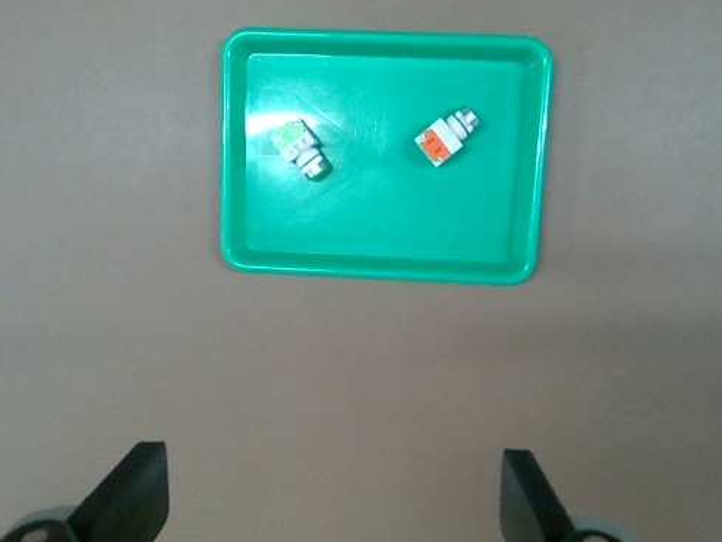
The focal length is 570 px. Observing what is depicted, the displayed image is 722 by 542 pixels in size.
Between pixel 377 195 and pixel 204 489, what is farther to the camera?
pixel 204 489

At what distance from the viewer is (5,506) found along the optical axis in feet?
2.32

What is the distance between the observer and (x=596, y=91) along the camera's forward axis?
1.922ft

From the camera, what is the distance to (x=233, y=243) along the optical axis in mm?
626

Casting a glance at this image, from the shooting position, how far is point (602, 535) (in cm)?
10.9

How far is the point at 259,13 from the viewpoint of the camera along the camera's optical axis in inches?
23.40

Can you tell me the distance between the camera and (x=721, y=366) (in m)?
0.62

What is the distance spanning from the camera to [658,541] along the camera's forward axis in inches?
26.07

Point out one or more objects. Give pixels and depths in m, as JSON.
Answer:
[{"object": "green tray", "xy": [381, 224], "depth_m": 0.623}]

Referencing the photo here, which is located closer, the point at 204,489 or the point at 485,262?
the point at 485,262

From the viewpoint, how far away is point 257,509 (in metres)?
0.69

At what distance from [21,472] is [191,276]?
334 mm

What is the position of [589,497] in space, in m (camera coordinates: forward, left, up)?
(0.659, -0.268, -0.265)

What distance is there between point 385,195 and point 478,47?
17.7cm

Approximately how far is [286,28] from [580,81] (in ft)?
1.02

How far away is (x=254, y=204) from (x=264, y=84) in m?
0.13

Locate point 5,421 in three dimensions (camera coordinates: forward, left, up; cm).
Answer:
(68.9, 43.0, -18.1)

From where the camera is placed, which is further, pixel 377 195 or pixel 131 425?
pixel 131 425
